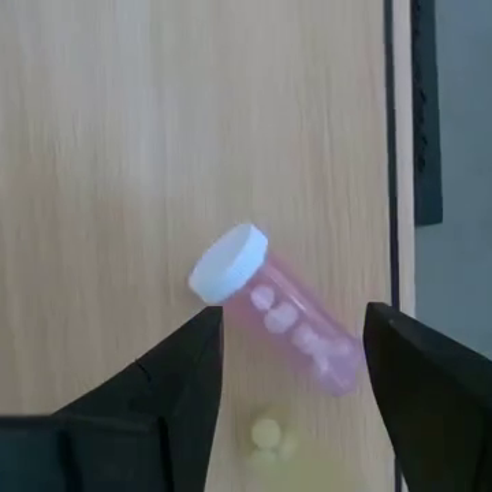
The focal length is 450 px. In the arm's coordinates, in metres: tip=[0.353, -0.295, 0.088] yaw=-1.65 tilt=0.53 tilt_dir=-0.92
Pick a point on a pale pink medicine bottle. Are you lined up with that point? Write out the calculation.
Pale pink medicine bottle: pixel (317, 340)
Spot straight below the gripper: (232, 301)
Offset right in the picture ≈ 0.032 m
Offset up in the picture ≈ -0.015 m
Picture right, in the arm's axes = (cos(yaw), sin(yaw)) = (cos(-1.65), sin(-1.65)) = (-0.079, -0.997)
Picture up, in the arm's axes = (-sin(yaw), cos(yaw)) = (0.997, -0.079)
Move = offset right * picture right + offset up * picture up = 0.032 * (-0.079, -0.997) + (-0.015) * (0.997, -0.079) = (-0.017, -0.031) m
Target = tip + move = (0.353, -0.295) + (-0.017, -0.031) = (0.336, -0.326) m
Length of the move = sqrt((-0.017)^2 + (-0.031)^2) = 0.035 m
Lined up (within 0.02 m)? 0.035 >= 0.02, so no
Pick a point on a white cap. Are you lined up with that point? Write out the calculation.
White cap: pixel (233, 260)
Spot straight below the gripper: (232, 301)
Offset right in the picture ≈ -0.001 m
Offset up in the picture ≈ 0.015 m
Picture right, in the arm's axes = (cos(yaw), sin(yaw)) = (cos(-1.65), sin(-1.65)) = (-0.079, -0.997)
Picture up, in the arm's axes = (-sin(yaw), cos(yaw)) = (0.997, -0.079)
Move = offset right * picture right + offset up * picture up = -0.001 * (-0.079, -0.997) + 0.015 * (0.997, -0.079) = (0.015, 0.000) m
Target = tip + move = (0.353, -0.295) + (0.015, 0.000) = (0.368, -0.295) m
Length of the move = sqrt(0.015^2 + 0.000^2) = 0.015 m
Lined up (within 0.02 m)? 0.015 < 0.02, so yes
